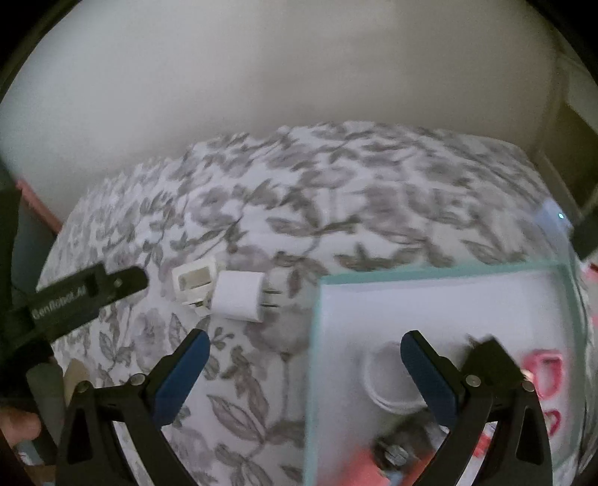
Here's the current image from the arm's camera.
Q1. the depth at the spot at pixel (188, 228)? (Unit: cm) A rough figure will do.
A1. Around 27cm.

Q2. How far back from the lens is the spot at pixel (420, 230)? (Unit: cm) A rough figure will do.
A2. Around 21cm.

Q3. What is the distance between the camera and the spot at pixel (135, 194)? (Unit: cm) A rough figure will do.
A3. Around 36cm.

